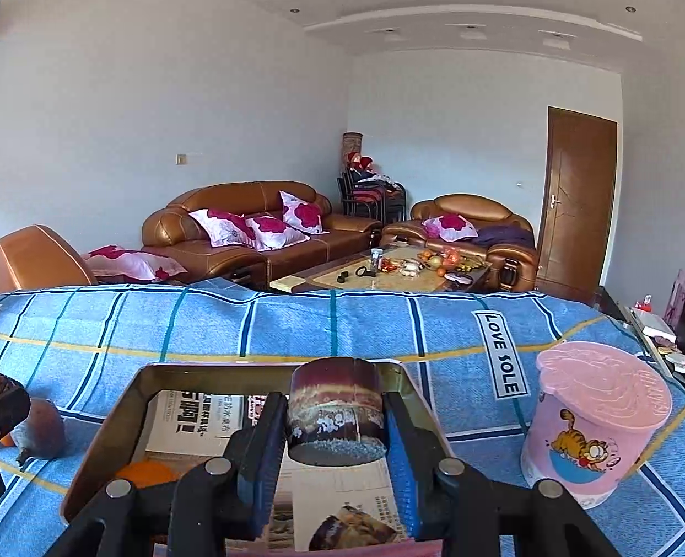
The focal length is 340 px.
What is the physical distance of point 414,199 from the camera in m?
4.122

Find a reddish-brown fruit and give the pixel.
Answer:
(41, 428)

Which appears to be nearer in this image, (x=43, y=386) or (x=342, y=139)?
(x=43, y=386)

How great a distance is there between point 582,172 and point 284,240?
11.327ft

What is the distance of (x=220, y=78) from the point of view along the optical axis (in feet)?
8.249

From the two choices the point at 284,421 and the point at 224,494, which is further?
the point at 284,421

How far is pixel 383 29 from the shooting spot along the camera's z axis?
3167mm

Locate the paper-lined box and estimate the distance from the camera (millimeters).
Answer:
(104, 442), 142 millimeters

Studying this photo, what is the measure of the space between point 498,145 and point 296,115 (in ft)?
7.717

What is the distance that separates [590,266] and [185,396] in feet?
14.354

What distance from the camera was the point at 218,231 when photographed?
2.119 m

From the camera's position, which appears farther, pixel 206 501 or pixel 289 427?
pixel 289 427

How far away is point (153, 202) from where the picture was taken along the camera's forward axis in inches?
89.44

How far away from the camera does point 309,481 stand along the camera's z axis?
181 mm

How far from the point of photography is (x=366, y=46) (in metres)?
3.693

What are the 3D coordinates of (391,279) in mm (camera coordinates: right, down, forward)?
(241, 3, 1656)

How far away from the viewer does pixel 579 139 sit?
3015 millimetres

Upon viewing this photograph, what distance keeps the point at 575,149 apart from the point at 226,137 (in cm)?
376.1

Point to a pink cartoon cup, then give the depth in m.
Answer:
(597, 419), 0.128 m

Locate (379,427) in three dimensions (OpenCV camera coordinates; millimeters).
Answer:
(12, 46, 97)
